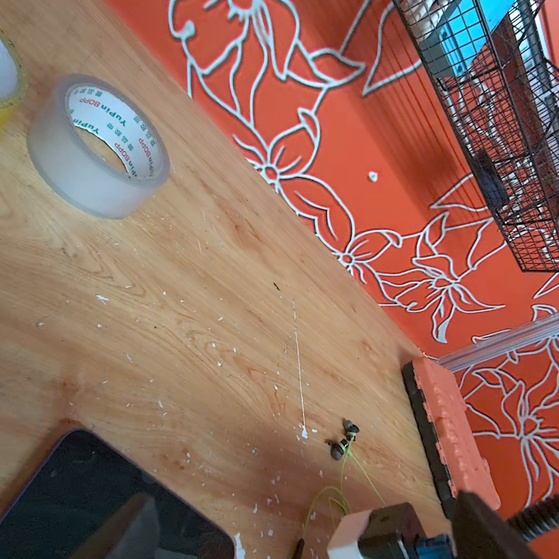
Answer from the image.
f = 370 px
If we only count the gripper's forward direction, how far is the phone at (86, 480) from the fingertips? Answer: 3.3 in.
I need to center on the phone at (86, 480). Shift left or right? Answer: Left.
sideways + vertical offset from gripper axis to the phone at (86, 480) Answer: Left by 4.9 in and down by 3.6 in.
